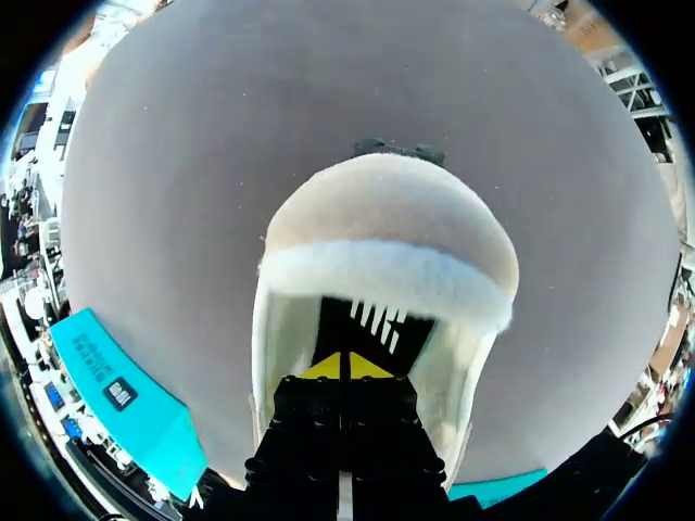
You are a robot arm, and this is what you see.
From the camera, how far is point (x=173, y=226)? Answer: 16.2 cm
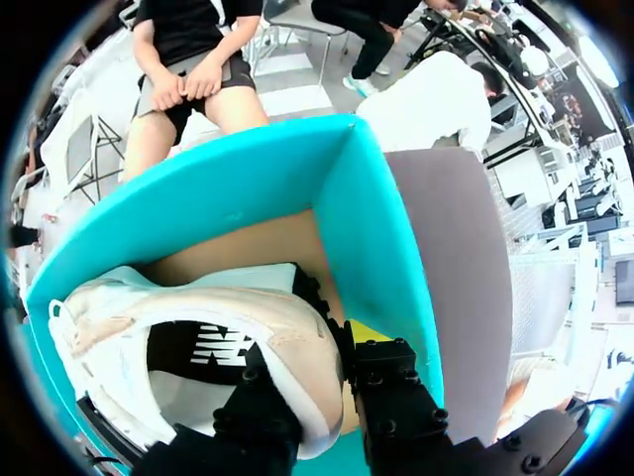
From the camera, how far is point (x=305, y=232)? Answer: 20.2 cm
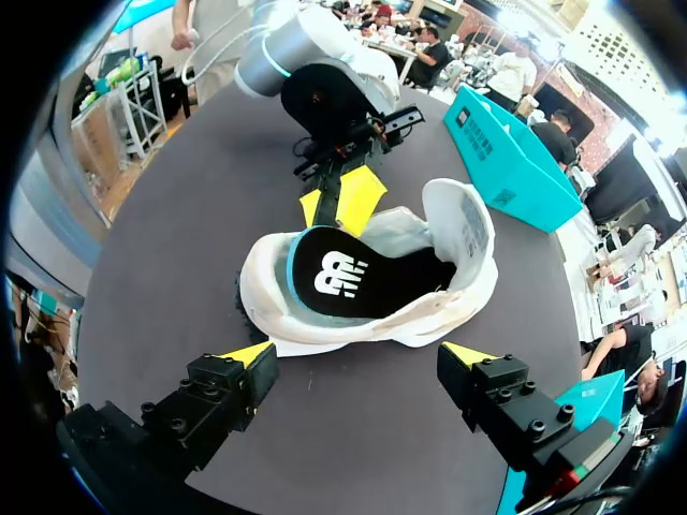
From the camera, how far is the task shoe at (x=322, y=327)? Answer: 14.2 cm
